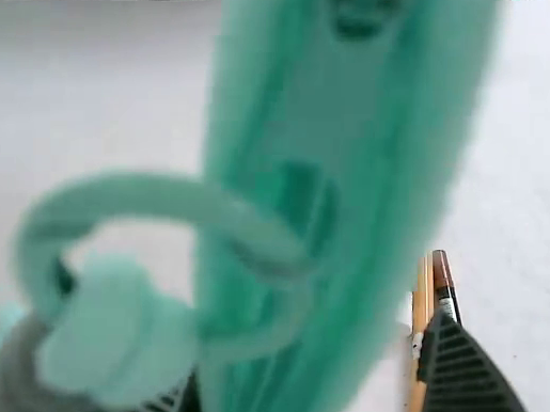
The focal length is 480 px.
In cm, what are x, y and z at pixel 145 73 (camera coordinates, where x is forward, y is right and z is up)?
(33.2, -8.9, 9.1)

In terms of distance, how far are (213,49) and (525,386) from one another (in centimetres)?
28.6

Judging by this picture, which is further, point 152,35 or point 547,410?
point 152,35

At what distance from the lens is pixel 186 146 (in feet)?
0.969

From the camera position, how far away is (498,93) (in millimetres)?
359

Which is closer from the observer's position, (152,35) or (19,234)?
(19,234)

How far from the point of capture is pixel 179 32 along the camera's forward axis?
14.25 inches

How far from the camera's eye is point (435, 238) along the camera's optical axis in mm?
274

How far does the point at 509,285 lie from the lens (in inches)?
10.28

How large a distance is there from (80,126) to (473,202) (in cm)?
24.3

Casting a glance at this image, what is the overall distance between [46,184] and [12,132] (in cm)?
4.8

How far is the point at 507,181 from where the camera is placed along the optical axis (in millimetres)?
307

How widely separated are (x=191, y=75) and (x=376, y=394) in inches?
9.27

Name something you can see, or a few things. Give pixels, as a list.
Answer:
- rounded bead (118, 331)

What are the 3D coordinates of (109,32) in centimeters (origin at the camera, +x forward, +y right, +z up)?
(35.4, -12.1, 12.6)

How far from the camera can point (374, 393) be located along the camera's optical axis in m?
0.216

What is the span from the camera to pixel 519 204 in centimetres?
29.7
